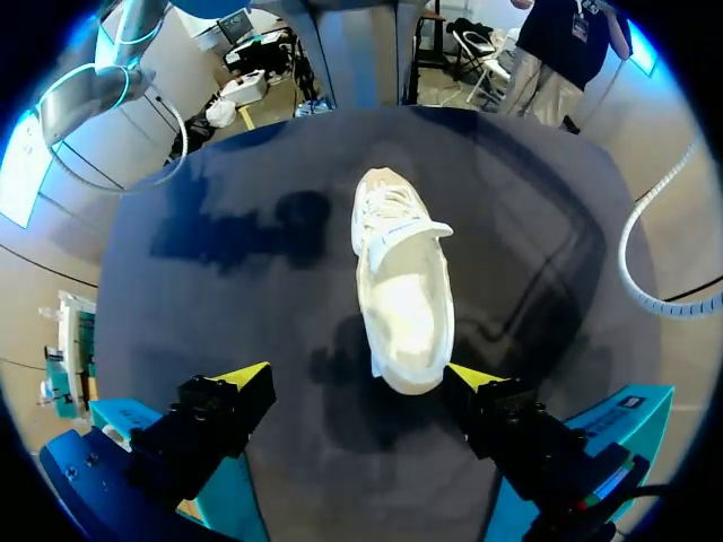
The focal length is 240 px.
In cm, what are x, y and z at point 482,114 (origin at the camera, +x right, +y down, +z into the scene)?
(27.7, -36.4, 39.1)

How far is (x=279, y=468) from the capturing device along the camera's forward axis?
10.40 inches

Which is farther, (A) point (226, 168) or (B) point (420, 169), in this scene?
(A) point (226, 168)

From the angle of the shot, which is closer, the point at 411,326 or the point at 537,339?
the point at 411,326

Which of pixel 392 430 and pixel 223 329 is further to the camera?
pixel 223 329

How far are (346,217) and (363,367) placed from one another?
217 mm

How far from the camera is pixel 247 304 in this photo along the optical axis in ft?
1.100

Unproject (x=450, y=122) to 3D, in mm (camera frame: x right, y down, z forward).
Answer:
(186, -315, 388)

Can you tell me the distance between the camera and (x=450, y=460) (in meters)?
0.244

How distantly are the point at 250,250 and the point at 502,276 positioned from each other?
391 mm

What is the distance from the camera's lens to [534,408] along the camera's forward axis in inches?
2.05

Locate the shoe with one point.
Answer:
(401, 283)

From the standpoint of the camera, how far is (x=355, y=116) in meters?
0.414

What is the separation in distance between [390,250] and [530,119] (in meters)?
0.594

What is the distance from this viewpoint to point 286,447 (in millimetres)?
274

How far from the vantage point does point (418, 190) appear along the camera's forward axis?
1.155 ft

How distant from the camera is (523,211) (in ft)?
1.062

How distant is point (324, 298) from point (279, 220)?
152mm
